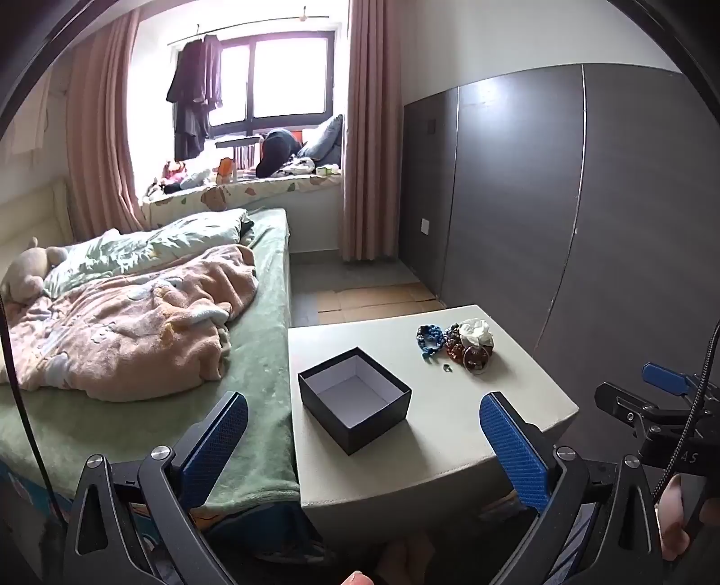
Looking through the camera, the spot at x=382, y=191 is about 69 in away.
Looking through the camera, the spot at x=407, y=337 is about 21 in away.
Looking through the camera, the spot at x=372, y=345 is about 20 in away.
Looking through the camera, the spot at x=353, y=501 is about 10 in away.
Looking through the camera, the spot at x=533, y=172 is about 28 in away.
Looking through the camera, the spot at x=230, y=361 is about 18 in away.
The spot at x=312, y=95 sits 82 in from the camera.
